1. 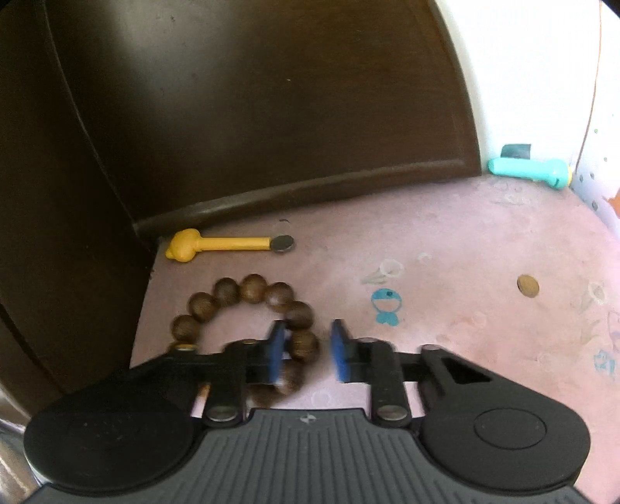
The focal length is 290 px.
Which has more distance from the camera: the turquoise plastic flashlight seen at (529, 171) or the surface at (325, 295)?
turquoise plastic flashlight seen at (529, 171)
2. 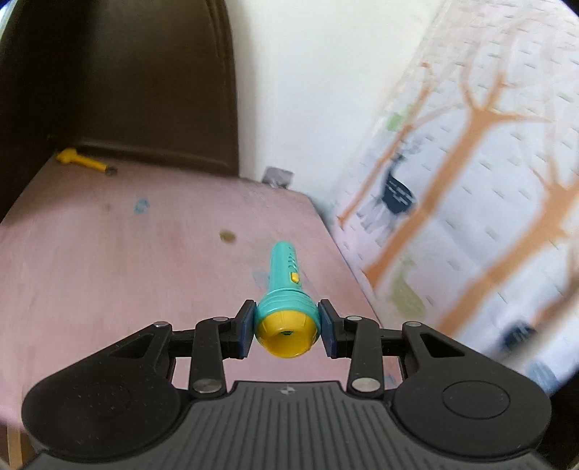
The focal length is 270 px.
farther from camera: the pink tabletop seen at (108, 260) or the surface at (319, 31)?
surface at (319, 31)
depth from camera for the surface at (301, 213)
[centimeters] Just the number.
46
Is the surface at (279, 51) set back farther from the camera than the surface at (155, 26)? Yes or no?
Yes
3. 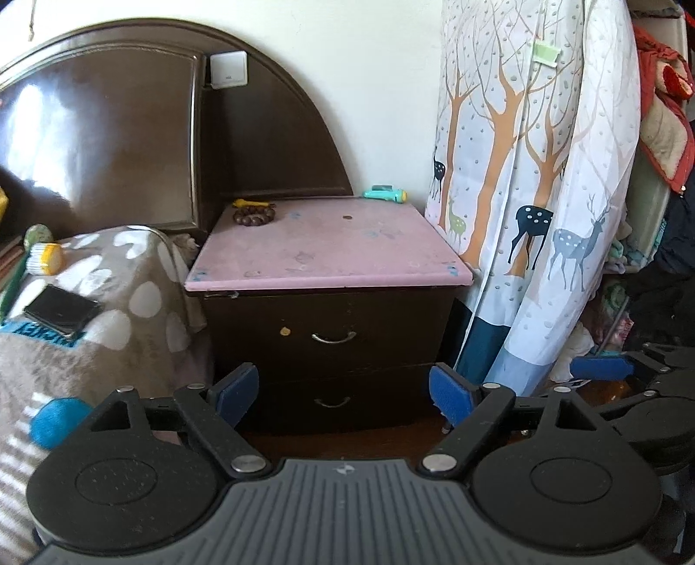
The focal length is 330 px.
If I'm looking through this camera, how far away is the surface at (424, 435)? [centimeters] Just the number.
76
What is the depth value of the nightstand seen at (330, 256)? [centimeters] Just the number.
56
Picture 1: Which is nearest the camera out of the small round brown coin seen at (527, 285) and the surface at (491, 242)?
small round brown coin seen at (527, 285)
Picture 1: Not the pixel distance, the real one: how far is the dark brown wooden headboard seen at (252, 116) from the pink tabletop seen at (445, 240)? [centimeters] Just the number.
17
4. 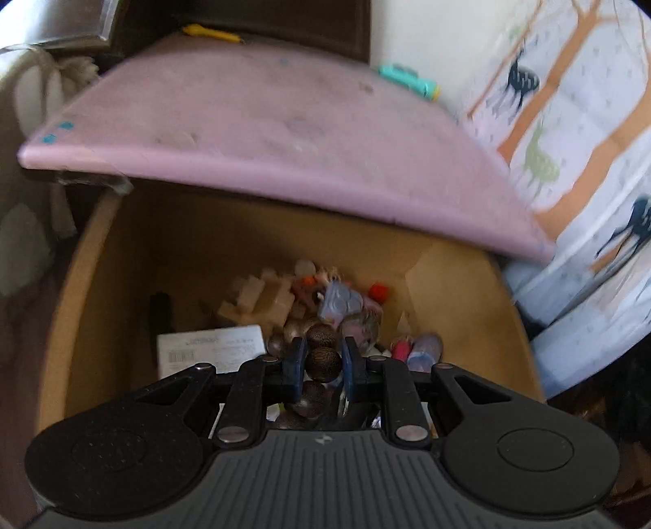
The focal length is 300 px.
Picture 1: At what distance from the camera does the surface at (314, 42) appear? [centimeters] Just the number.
15
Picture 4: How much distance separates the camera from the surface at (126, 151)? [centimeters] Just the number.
13
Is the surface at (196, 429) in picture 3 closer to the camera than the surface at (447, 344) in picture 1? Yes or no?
Yes
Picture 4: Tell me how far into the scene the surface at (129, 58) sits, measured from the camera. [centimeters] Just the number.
21
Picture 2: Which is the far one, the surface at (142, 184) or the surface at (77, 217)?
surface at (142, 184)
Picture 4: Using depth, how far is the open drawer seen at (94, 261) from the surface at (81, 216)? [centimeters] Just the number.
4
